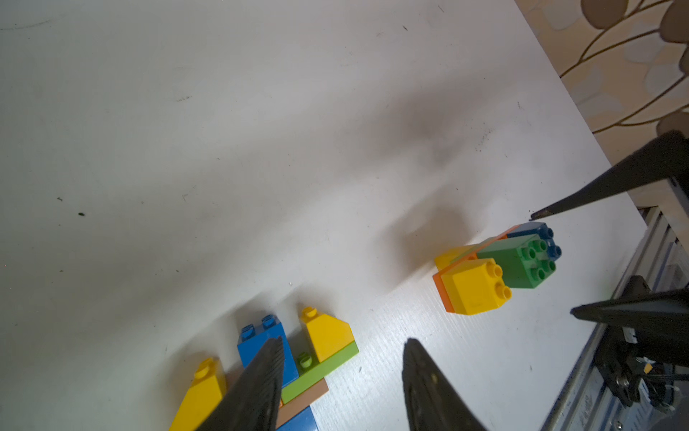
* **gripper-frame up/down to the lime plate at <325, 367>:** Down by 8.6 centimeters
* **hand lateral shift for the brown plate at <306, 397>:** Left by 2.7 centimeters
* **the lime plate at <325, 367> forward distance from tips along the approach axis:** 4.9 centimeters
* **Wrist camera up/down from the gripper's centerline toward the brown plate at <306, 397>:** Down
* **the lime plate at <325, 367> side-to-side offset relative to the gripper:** Left by 1.4 centimeters
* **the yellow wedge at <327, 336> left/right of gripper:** Left
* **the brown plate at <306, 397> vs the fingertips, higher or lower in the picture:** Lower
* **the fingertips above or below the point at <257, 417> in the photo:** Above
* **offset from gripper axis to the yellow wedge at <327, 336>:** Left by 1.3 centimeters; down by 7.2 centimeters
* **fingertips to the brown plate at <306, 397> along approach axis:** 3.6 centimeters
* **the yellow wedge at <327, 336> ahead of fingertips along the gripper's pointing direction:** 6.3 centimeters
